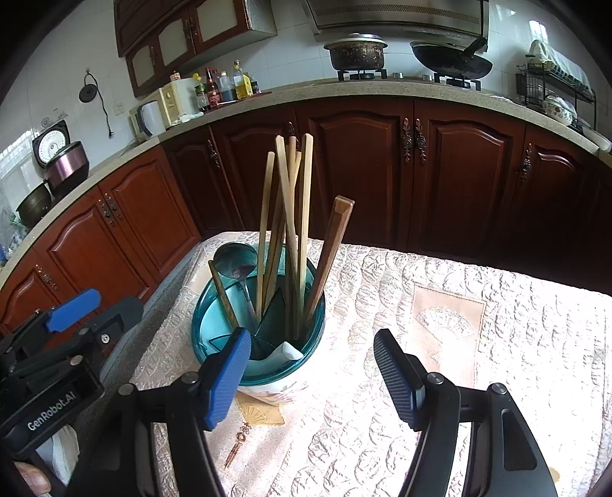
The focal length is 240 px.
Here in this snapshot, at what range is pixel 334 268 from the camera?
31.7cm

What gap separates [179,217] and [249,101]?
2.649 ft

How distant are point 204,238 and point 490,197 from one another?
151.9cm

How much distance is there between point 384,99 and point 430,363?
0.71m

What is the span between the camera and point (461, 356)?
224 mm

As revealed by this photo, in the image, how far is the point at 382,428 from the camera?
194 mm

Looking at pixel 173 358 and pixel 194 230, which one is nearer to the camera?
pixel 173 358

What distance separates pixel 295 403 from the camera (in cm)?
23.2

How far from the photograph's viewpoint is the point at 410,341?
0.26 metres

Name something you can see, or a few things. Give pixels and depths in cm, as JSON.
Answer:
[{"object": "quilted tablecloth", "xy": [439, 344], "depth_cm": 24.2}, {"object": "teal-rimmed holder", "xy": [206, 325], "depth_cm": 19.8}]

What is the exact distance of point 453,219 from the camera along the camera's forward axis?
746 millimetres

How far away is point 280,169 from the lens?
0.16 m

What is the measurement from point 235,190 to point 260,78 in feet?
2.56

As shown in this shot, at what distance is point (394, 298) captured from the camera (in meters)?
0.28

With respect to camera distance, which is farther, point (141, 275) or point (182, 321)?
point (141, 275)

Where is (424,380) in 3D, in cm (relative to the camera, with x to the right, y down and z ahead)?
(4.1, 4.0, 7.1)

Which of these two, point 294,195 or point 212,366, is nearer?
point 212,366

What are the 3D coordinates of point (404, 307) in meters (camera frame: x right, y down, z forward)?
(0.119, 0.048, 0.275)
